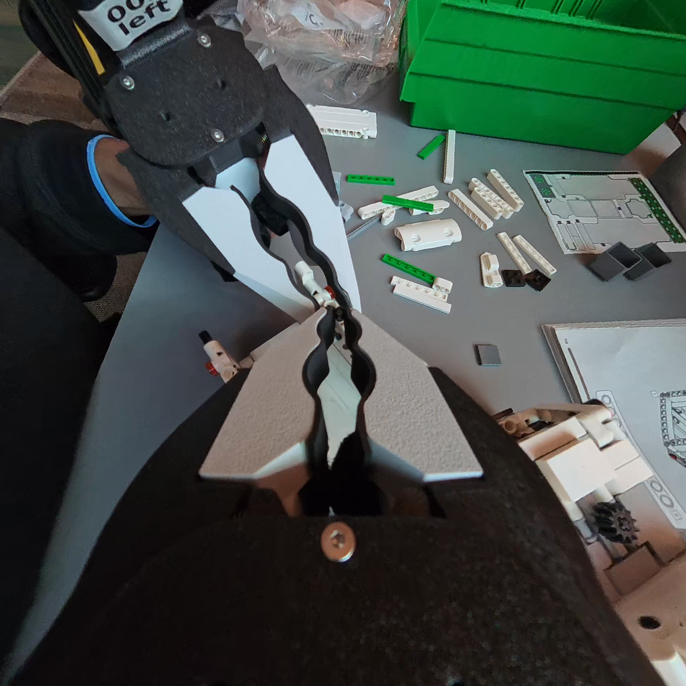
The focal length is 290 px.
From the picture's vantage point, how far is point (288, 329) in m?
0.209

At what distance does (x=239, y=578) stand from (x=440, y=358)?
19.7cm

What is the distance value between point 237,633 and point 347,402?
145mm

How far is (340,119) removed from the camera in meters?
0.320

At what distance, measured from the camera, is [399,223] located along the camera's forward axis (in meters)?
0.273

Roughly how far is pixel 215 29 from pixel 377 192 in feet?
0.591

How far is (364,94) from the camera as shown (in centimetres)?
33.5

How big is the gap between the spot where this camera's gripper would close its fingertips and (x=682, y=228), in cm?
39.7

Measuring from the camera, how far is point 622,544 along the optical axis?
11.0 centimetres

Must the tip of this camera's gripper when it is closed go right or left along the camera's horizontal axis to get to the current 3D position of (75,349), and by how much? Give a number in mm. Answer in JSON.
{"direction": "left", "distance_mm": 176}

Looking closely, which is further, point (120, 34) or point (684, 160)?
point (684, 160)

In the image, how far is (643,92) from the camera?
0.283 metres

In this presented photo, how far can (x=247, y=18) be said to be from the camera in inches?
12.43

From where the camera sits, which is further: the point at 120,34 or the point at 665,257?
the point at 665,257

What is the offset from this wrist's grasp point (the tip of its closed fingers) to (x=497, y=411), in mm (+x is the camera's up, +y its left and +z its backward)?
(-64, -111, -52)

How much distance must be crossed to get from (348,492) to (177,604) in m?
0.115

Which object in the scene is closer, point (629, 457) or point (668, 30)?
point (629, 457)

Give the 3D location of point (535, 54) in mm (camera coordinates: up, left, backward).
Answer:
(264, -177, -264)

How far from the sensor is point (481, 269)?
255 millimetres

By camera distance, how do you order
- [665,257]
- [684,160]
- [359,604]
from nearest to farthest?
[359,604], [665,257], [684,160]

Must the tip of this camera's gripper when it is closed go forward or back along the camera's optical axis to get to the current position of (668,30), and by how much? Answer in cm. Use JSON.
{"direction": "forward", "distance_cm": 16.5}

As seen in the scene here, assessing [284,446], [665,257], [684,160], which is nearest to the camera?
[284,446]

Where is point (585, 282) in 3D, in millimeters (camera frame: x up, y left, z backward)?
(55, -218, -259)

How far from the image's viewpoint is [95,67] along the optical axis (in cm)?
46.0

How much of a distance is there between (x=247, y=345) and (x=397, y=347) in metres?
0.138

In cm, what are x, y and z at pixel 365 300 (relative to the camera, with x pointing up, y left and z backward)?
(3.4, -1.8, -23.4)

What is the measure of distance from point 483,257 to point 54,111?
218.9cm
